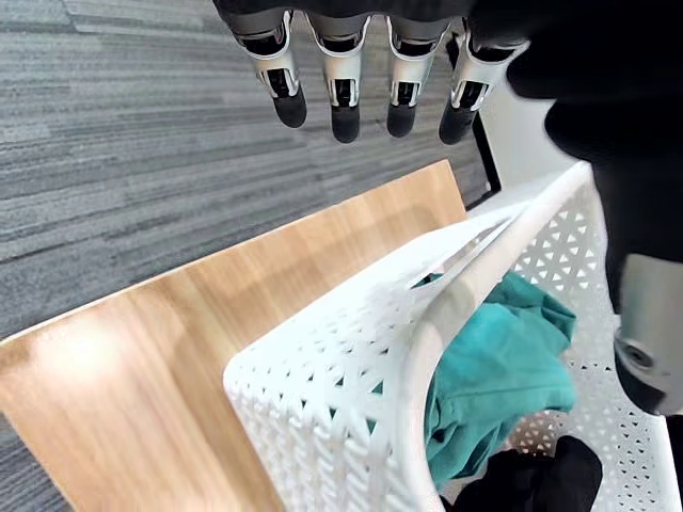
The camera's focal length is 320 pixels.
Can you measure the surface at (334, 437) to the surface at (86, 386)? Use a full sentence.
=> The 3D distance between the surface at (334, 437) and the surface at (86, 386) comes to 0.107 meters.
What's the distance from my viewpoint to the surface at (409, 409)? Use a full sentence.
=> The camera sees the surface at (409, 409) at a depth of 0.086 meters.
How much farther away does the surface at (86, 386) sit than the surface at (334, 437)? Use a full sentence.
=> In this image, the surface at (86, 386) is behind the surface at (334, 437) by roughly 0.031 meters.
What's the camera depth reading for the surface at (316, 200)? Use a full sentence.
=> The surface at (316, 200) sits 0.815 meters from the camera.
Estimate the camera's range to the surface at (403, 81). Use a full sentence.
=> The depth of the surface at (403, 81) is 0.138 meters.
